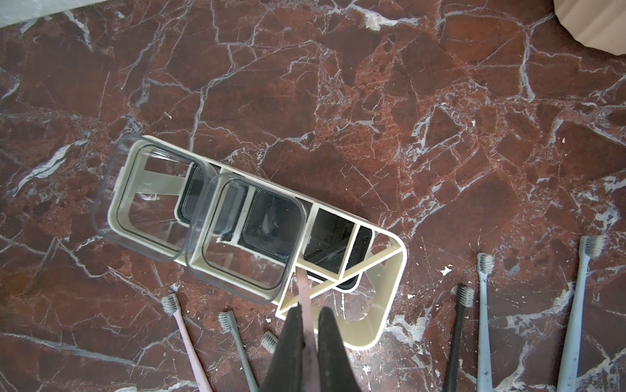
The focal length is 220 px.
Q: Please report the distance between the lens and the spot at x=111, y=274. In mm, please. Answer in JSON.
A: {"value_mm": 280}
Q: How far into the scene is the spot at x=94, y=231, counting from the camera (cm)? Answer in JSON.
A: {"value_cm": 28.3}
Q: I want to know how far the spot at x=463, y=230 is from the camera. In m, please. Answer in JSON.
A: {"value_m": 0.258}
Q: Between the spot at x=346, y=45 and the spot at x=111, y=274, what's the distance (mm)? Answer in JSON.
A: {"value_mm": 402}
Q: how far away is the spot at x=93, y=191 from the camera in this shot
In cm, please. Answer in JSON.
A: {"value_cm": 28.4}
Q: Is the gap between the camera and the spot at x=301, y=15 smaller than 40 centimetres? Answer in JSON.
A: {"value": true}
